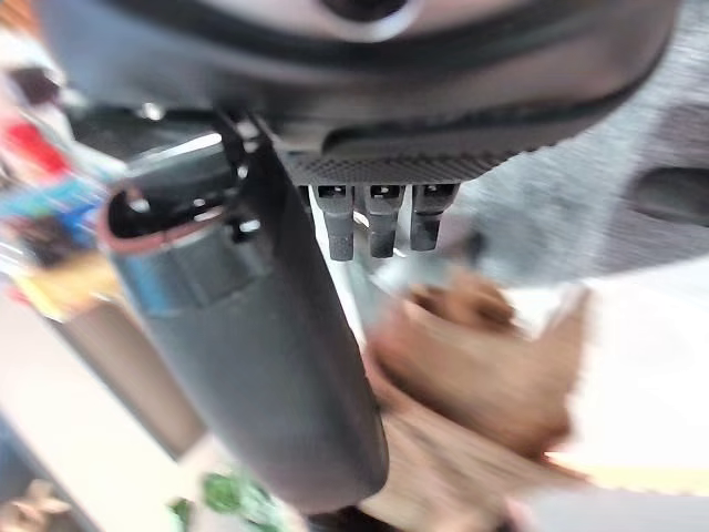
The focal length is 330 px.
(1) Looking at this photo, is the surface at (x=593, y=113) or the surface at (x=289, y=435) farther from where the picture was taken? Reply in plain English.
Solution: The surface at (x=289, y=435) is farther.
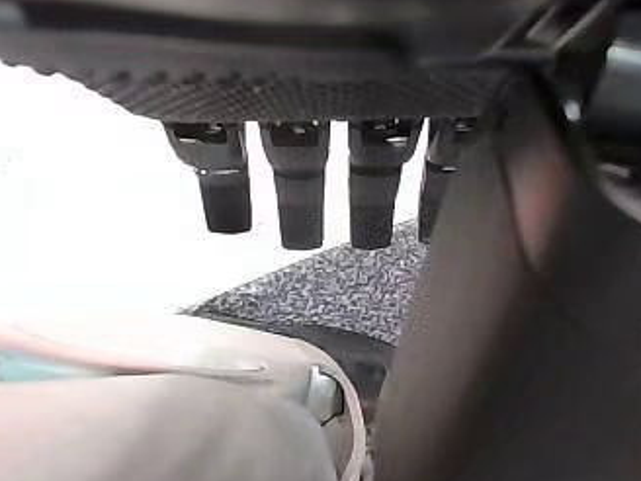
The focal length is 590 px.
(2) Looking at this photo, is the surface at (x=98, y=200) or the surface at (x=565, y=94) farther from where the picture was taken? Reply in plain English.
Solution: The surface at (x=98, y=200) is farther.
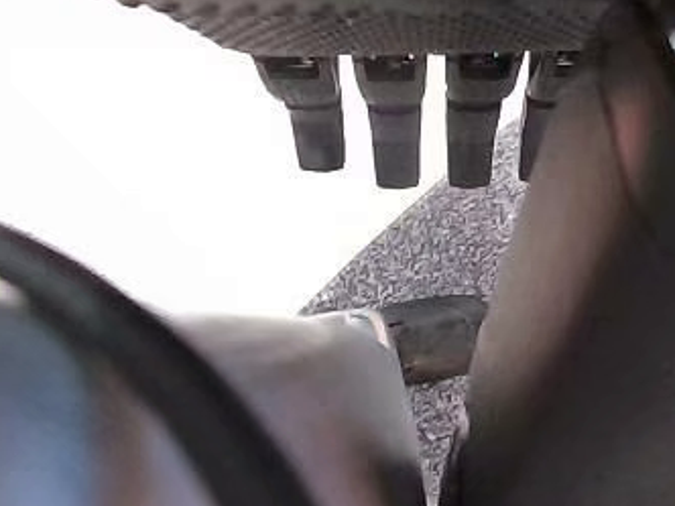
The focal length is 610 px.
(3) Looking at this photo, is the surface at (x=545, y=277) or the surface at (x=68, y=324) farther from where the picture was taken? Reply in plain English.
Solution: The surface at (x=68, y=324) is farther.
